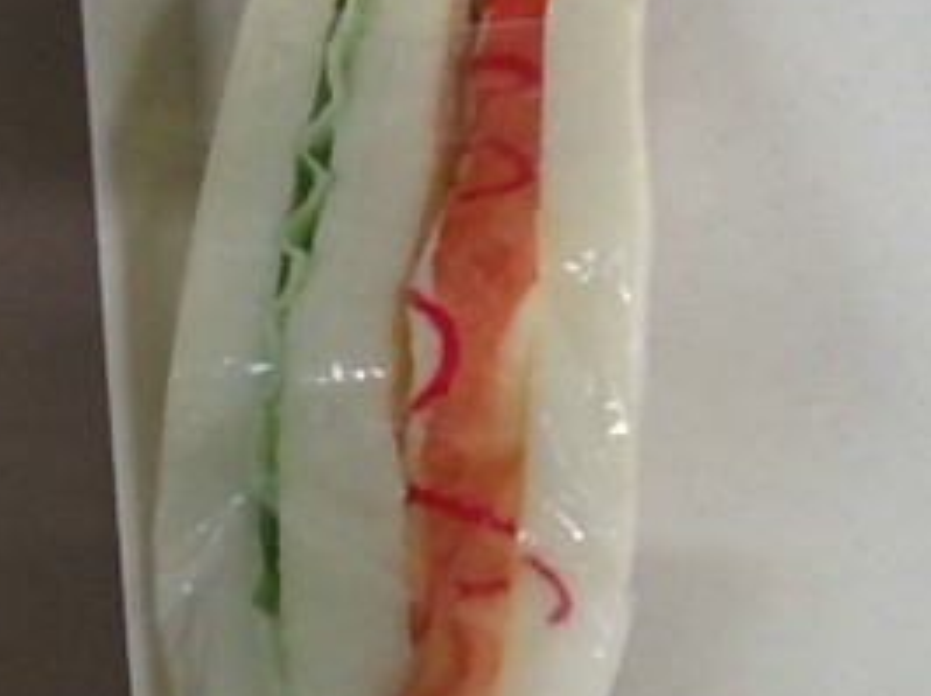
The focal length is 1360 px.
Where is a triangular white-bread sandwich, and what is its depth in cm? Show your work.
Position in the image: (400, 417)
Edge pixels: (160, 513), (632, 538)
Size in pixels = √((632 - 160)² + (538 - 513)²) = 473 px
Real size ≈ 4.7 cm
Distance = focal length × real size / size in pixels = 1360 × 4.7 / 473 = 13.5 cm
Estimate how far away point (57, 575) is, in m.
0.213
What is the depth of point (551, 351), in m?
0.143
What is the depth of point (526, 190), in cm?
15.2
